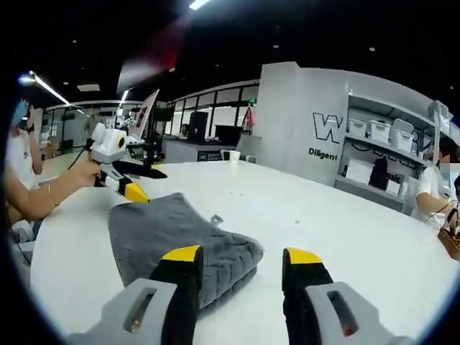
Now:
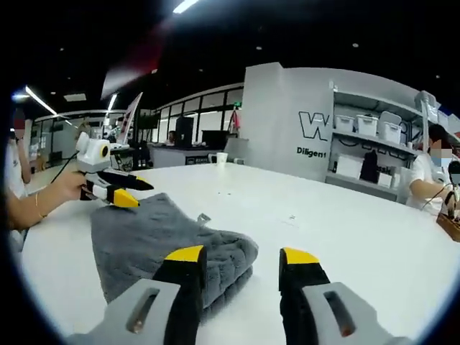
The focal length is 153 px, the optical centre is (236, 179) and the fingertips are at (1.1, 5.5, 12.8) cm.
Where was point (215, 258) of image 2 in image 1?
[227, 258]
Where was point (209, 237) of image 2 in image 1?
[222, 238]
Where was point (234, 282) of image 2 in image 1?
[240, 280]
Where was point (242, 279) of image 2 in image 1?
[247, 278]
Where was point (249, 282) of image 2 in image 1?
[253, 280]
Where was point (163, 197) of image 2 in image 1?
[179, 196]
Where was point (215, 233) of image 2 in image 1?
[228, 235]
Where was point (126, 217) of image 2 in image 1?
[143, 213]
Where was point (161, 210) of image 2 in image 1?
[178, 209]
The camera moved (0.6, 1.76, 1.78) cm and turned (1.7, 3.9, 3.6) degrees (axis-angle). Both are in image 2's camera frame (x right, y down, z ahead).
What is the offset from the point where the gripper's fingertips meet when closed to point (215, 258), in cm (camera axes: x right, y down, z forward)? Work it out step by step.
In image 1: (227, 258)
Lens distortion: small
Corrected for the turn = (227, 258) rotated by (-1.7, -3.9, -3.6) degrees = (222, 265)
Parallax in x = 222 - 215 = 7 px, too small to triangulate
Estimated depth ~ 13.8 cm
Right of the camera ~ -2.2 cm
Down from the camera ~ 8.0 cm
From the fingertips = (right, down, depth) - fingertips = (-2.2, 8.0, 13.8) - (1.1, 5.5, 12.8) = (-3.3, 2.5, 1.0) cm
Between the fingers? no
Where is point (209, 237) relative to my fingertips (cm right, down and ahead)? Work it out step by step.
In image 1: (222, 238)
Lens distortion: small
Corrected for the turn = (222, 238) rotated by (-1.7, -3.9, -3.6) degrees = (215, 245)
Parallax in y = 245 - 237 = 8 px, too small to triangulate
Estimated depth ~ 17.7 cm
Right of the camera ~ -3.4 cm
Down from the camera ~ 7.2 cm
From the fingertips = (right, down, depth) - fingertips = (-3.4, 7.2, 17.7) - (1.1, 5.5, 12.8) = (-4.5, 1.7, 4.9) cm
Between the fingers? no
